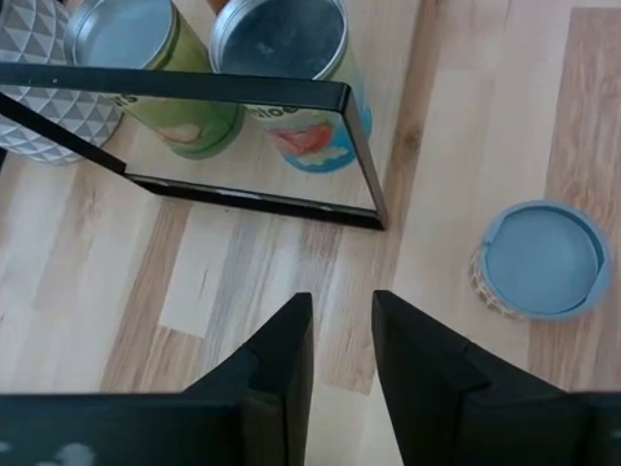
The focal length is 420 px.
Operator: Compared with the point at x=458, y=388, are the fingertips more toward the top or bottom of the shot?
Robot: The fingertips are nearer the top of the shot than the point at x=458, y=388.
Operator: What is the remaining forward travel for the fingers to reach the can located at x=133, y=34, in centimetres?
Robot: 15.3 centimetres forward.
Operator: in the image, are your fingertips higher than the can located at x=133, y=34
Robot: No.
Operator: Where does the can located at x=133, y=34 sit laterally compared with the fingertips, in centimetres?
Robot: From here, 10.3 centimetres to the left.
